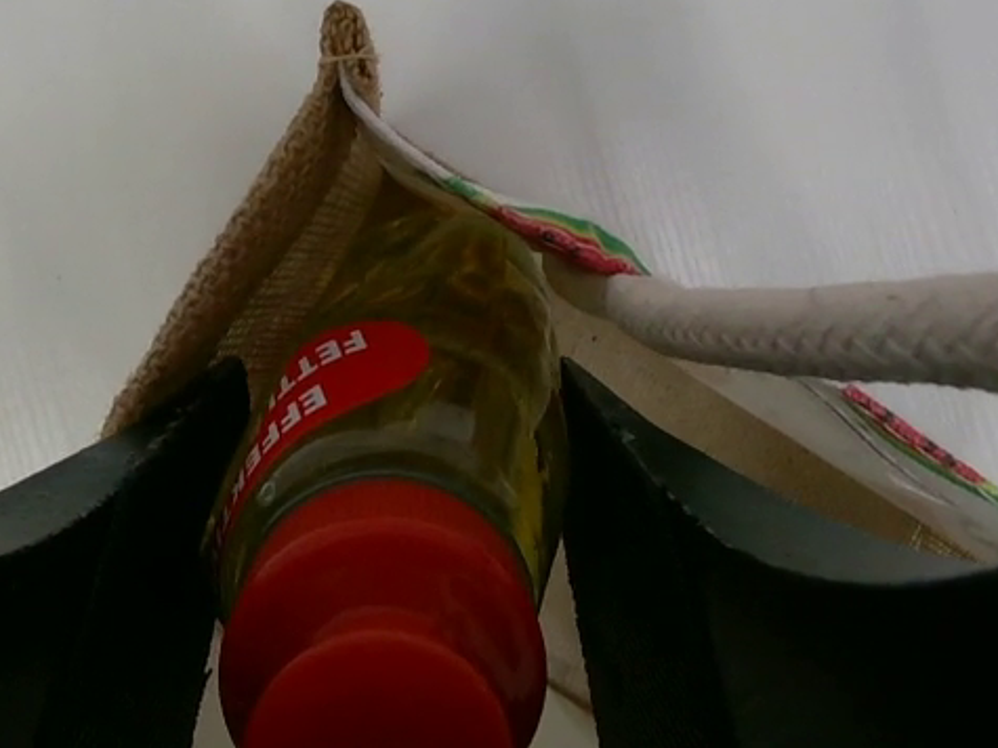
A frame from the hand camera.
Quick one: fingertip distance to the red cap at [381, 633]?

I estimate 3.1 inches.

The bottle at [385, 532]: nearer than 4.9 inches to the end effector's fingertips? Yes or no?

Yes.

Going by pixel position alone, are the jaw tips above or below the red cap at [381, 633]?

The jaw tips appear above the red cap at [381, 633] in the photo.

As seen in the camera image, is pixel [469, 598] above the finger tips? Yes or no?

No.

